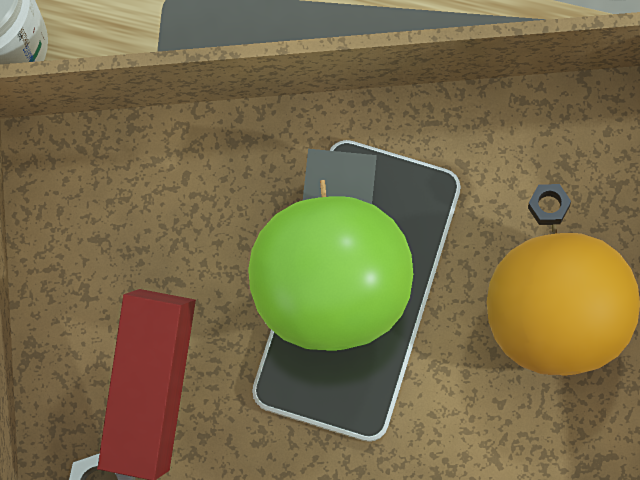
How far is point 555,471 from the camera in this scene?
107.7 centimetres

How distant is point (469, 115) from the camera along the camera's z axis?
112.1 cm

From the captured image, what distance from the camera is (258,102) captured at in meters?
1.124

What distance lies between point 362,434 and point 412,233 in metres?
0.113

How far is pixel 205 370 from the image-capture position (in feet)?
3.577

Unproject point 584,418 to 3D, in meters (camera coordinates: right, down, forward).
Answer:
(0.142, 0.096, 1.083)

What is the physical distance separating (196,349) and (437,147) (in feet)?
0.569

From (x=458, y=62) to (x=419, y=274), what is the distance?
0.116 meters

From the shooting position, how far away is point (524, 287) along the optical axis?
1.026m

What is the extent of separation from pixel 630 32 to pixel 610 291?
0.143m

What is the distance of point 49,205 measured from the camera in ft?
3.646

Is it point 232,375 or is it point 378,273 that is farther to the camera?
point 232,375

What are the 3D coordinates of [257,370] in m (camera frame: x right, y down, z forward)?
(-0.034, 0.070, 1.090)

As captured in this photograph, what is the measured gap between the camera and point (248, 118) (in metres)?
1.122

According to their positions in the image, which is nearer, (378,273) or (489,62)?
(378,273)

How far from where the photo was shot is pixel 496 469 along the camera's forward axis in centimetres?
107.8

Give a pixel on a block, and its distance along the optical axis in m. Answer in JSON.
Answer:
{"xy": [146, 384], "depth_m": 1.026}
